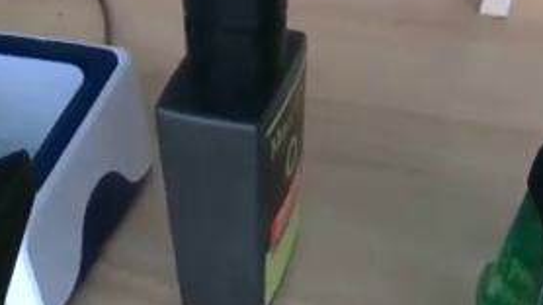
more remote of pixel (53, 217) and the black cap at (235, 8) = pixel (53, 217)
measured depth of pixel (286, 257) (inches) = 10.3
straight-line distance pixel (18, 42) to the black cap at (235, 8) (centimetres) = 15.3
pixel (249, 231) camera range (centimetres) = 21.0
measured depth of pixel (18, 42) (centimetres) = 28.8
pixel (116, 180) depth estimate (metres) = 0.272
